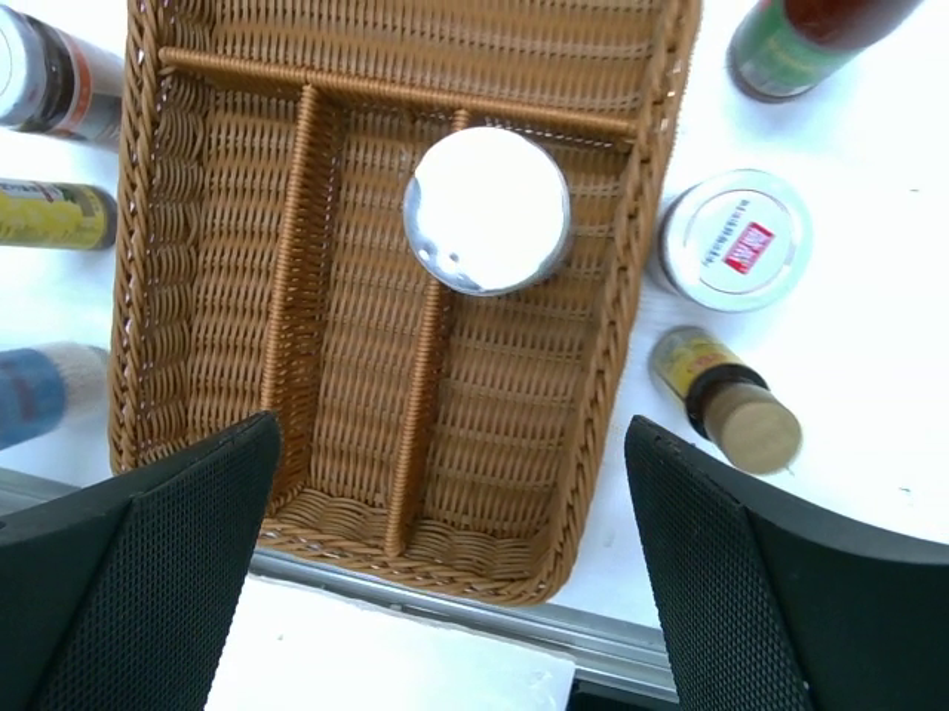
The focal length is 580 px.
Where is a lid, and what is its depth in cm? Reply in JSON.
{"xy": [485, 208], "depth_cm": 20.4}
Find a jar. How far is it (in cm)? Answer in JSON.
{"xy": [61, 82], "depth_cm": 31.0}
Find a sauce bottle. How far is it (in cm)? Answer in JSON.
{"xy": [730, 403], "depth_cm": 21.6}
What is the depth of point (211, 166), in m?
0.37
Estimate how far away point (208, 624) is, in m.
0.11
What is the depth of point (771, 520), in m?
0.08
